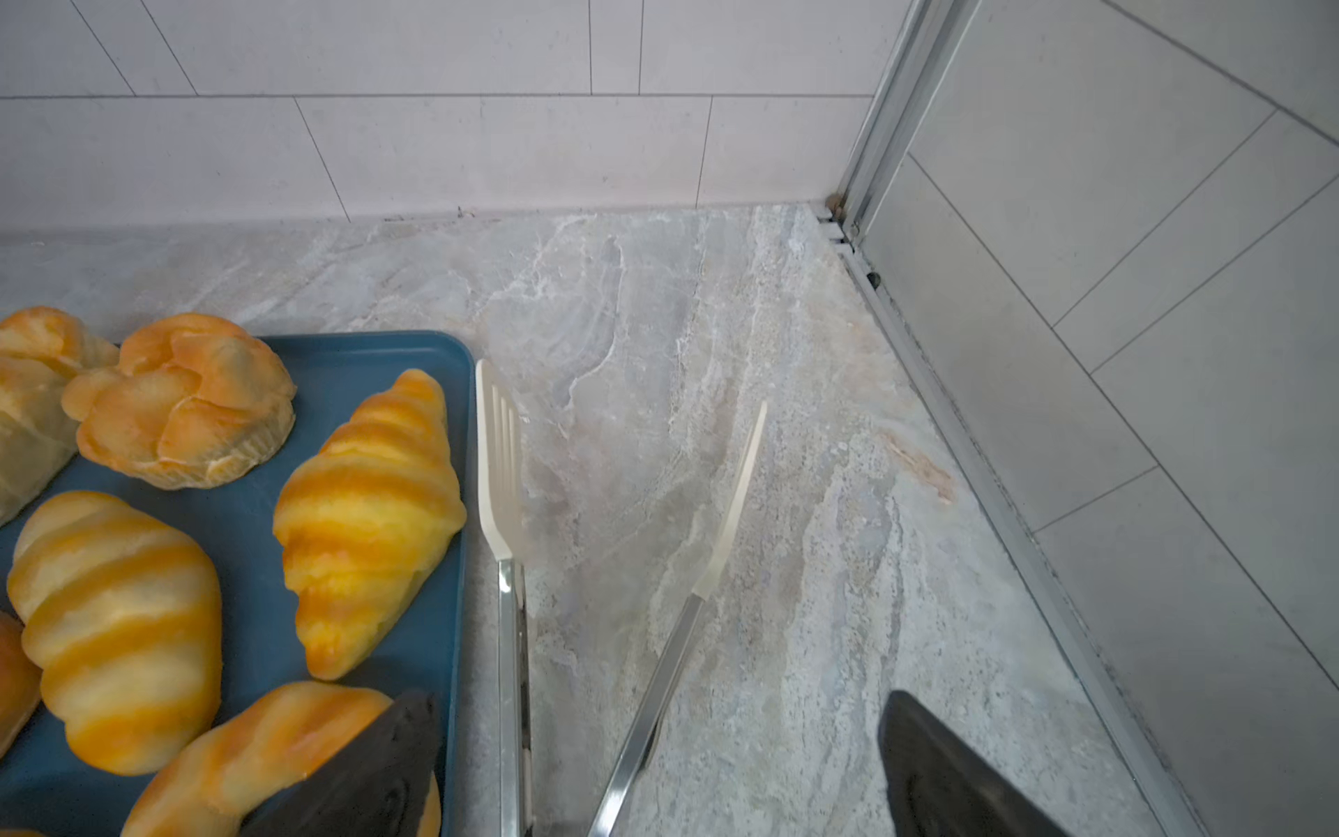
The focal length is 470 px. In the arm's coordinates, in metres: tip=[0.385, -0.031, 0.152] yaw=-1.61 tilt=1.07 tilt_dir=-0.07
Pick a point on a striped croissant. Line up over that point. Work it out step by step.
Striped croissant: pixel (369, 513)
Where the gripper would land: (625, 762)
Error right in the image ≈ -0.112 m
Error up in the image ≈ 0.084 m
Image right, in the arm's axes = (cos(yaw), sin(yaw)) = (cos(-1.61), sin(-1.61)) = (-0.039, -0.999)
Image up, in the arm's axes = (-sin(yaw), cos(yaw)) = (0.999, -0.039)
Move = error right × image right + error up × image up = -0.112 × (-0.039, -0.999) + 0.084 × (0.999, -0.039) = (0.088, 0.109) m
Target = tip + move = (0.385, -0.031) + (0.088, 0.109) = (0.473, 0.078) m
Length of the move = √(0.088² + 0.109²) = 0.140 m
Lined up to begin with (within 0.02 m)? 0.140 ≥ 0.02, so no
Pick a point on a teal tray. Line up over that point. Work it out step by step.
Teal tray: pixel (262, 605)
Where the gripper would land: (625, 762)
Error right in the image ≈ -0.173 m
Error up in the image ≈ 0.060 m
Image right, in the arm's axes = (cos(yaw), sin(yaw)) = (cos(-1.61), sin(-1.61)) = (-0.039, -0.999)
Image up, in the arm's axes = (-sin(yaw), cos(yaw)) = (0.999, -0.039)
Move = error right × image right + error up × image up = -0.173 × (-0.039, -0.999) + 0.060 × (0.999, -0.039) = (0.067, 0.170) m
Target = tip + move = (0.385, -0.031) + (0.067, 0.170) = (0.452, 0.139) m
Length of the move = √(0.067² + 0.170²) = 0.183 m
Lined up to begin with (within 0.02 m)? 0.183 ≥ 0.02, so no
